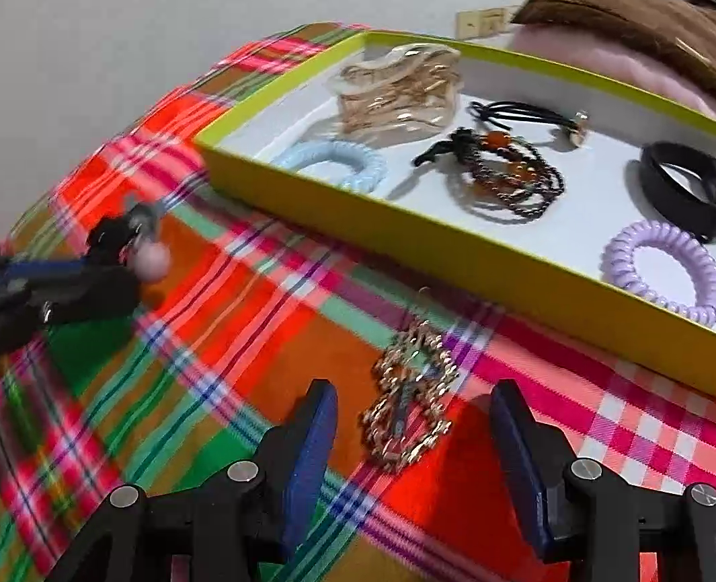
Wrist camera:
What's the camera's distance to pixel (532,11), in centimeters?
36.6 cm.
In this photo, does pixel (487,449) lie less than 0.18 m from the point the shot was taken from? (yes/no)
Yes.
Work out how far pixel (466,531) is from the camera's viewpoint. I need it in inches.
3.8 in.
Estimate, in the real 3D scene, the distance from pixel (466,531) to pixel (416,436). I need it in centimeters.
3.2 cm.
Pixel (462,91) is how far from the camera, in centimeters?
23.2 cm.
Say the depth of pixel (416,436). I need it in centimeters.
11.5 cm.
